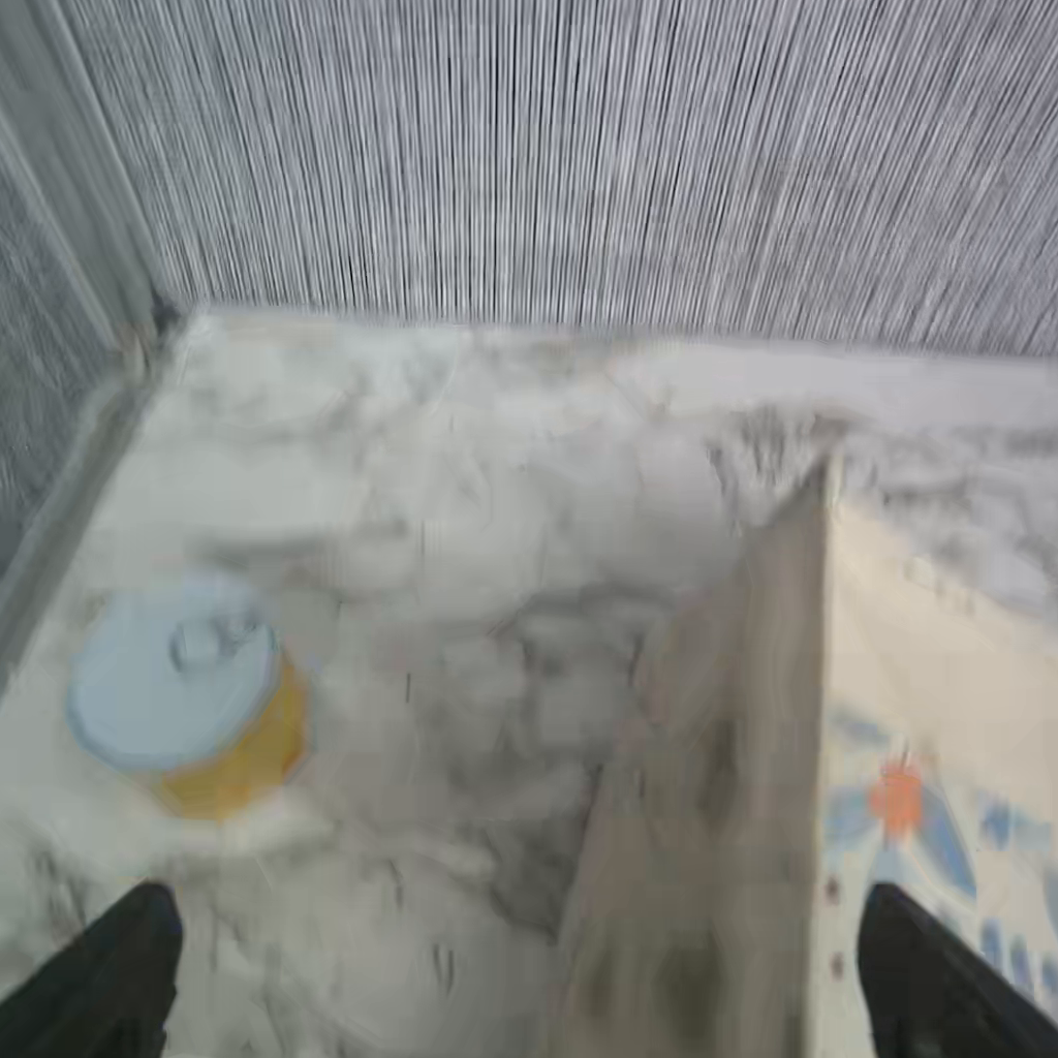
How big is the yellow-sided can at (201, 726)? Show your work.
Actual size: about 8.9 cm
Opposite edges: (116, 592), (250, 802)
Size in pixels = sqrt((250 - 116)^2 + (802 - 592)^2) = 249 px
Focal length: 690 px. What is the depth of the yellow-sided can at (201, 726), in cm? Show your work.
Depth = focal length * actual size / size in pixels = 690 * 8.9 / 249 = 24.7 cm
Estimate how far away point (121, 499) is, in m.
0.363
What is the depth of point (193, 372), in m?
0.420
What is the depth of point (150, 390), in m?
0.415
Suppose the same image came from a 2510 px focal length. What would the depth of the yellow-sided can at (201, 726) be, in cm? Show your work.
Depth = focal length * actual size / size in pixels = 2510 * 8.9 / 249 = 89.7 cm
